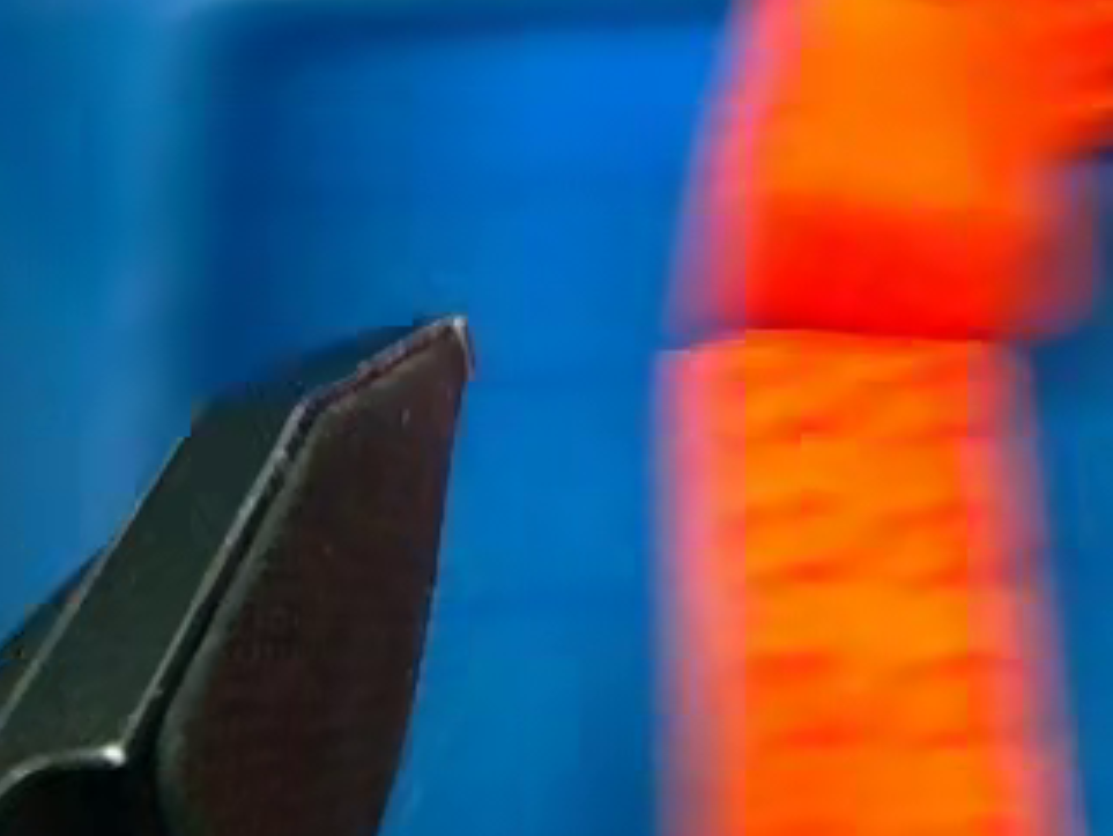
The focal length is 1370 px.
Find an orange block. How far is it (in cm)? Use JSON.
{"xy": [865, 789], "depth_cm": 13.0}
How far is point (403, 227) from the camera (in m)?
0.17
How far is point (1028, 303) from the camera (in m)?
0.16
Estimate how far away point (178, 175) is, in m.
0.17
